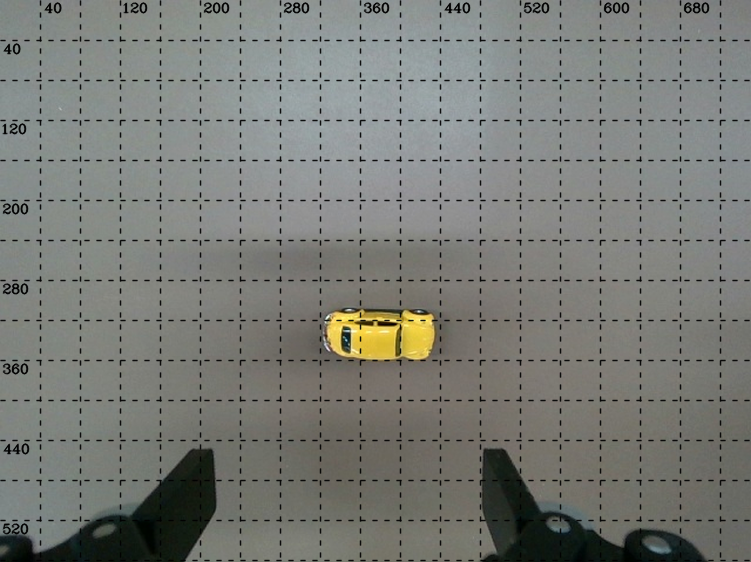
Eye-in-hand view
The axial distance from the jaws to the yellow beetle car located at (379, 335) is 26 cm.
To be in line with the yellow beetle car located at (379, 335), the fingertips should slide 1 cm right.
